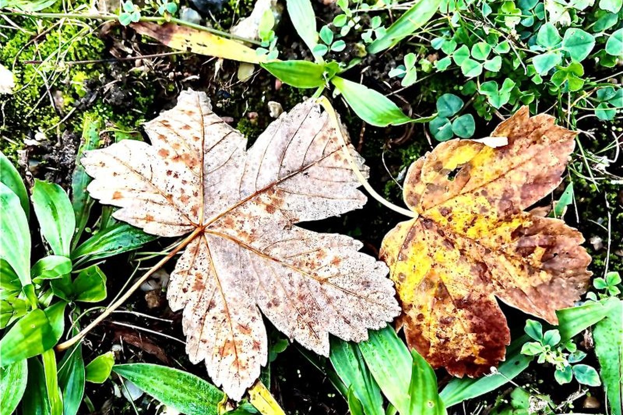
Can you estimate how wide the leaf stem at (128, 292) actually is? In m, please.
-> 0.002 m
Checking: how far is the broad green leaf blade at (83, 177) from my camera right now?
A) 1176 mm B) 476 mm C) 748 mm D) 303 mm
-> D
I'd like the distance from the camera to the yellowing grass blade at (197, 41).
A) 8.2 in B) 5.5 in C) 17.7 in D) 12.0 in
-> D
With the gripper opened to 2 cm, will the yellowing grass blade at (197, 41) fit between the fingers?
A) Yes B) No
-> A
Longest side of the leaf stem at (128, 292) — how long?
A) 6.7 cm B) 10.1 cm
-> A
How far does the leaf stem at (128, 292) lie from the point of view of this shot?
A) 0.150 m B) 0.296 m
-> B
